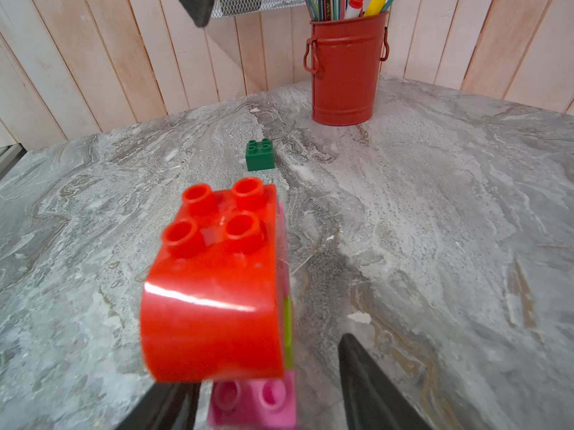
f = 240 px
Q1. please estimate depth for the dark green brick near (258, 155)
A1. 274 millimeters.

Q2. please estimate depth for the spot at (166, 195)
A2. 262 millimeters.

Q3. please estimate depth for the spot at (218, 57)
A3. 490 millimeters.

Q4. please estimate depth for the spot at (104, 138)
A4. 404 millimeters.

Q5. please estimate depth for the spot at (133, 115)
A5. 481 millimeters.

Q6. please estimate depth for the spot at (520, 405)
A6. 115 millimeters.

